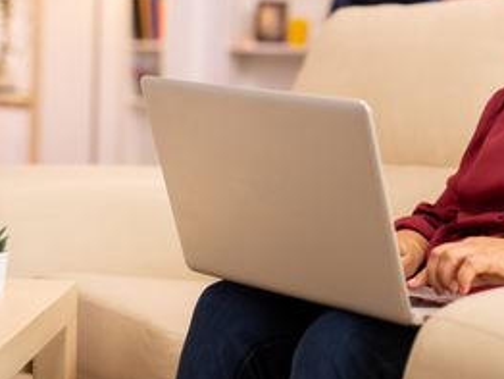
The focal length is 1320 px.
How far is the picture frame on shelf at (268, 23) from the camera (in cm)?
582.4
